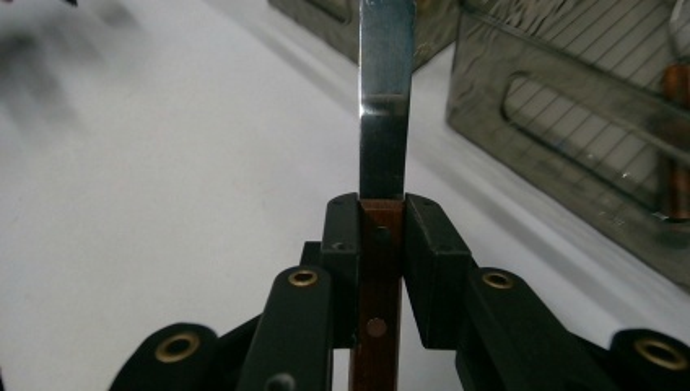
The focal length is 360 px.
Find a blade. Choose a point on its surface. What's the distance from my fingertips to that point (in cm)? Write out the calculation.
Where the fingertips would meet: at (372, 216), depth ≈ 11.2 cm
Blade: at (379, 119), depth ≈ 8.8 cm
Ahead = object depth - fingertip depth = 8.8 - 11.2 = -2.4 cm
Right of the fingertips ≈ 0.0 cm
Down from the fingertips ≈ -2.5 cm
Total distance = sqrt(ahead^2 + right^2 + down^2) = sqrt((-2.4)^2 + 0.0^2 + (-2.5)^2) = 3.5 cm
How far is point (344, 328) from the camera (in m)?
0.072
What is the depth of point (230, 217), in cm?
20.0
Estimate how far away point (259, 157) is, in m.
0.217
